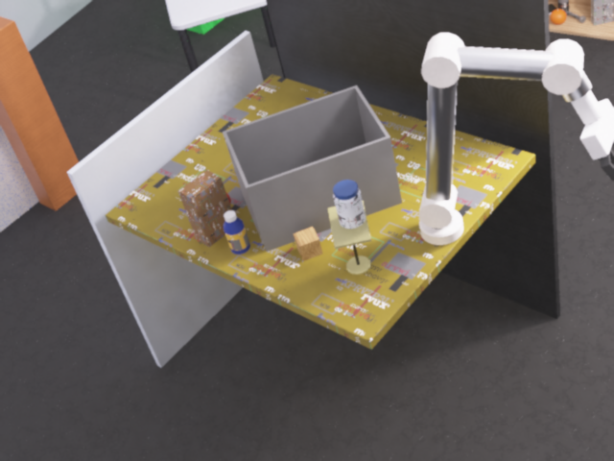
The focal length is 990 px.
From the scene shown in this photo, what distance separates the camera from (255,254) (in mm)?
2561

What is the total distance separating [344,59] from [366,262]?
807 mm

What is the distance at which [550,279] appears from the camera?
3.023m

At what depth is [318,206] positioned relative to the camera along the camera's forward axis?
2515 millimetres

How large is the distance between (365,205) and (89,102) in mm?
2441

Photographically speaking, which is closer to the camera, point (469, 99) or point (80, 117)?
point (469, 99)

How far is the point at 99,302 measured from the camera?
361.1cm

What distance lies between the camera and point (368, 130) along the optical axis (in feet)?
8.680

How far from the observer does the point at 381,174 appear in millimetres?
2511

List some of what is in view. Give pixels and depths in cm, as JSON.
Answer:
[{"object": "box", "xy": [205, 206], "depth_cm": 254.6}, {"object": "bottle", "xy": [236, 233], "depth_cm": 252.4}]

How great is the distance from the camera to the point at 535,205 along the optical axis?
9.350 feet

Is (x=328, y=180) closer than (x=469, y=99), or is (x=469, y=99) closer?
(x=328, y=180)

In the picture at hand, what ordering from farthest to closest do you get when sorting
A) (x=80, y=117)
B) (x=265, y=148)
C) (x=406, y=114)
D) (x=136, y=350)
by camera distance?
(x=80, y=117), (x=136, y=350), (x=406, y=114), (x=265, y=148)

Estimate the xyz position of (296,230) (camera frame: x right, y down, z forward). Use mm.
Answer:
(-26, -1, 2543)

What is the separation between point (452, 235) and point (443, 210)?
8.7 cm

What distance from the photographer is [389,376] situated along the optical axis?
3093mm

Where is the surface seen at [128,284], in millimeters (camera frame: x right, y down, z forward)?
(-556, 168, 3063)

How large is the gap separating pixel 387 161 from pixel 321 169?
0.568ft
